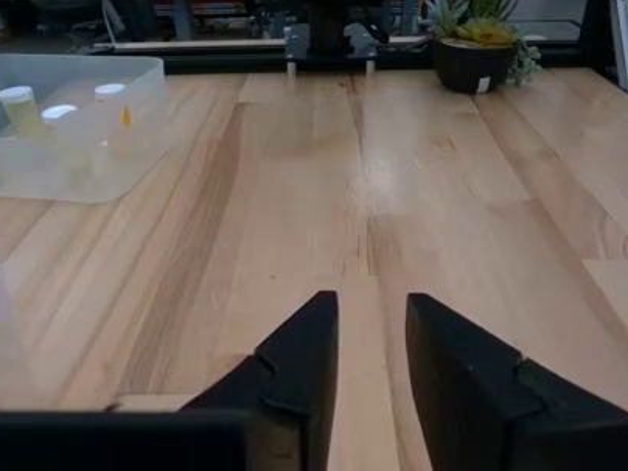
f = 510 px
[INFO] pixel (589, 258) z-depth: 33.5 cm.
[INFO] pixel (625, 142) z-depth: 48.5 cm.
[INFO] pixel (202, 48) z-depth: 73.9 cm.
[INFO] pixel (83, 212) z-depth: 40.3 cm.
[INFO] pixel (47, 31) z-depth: 365.5 cm.
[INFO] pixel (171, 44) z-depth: 76.1 cm.
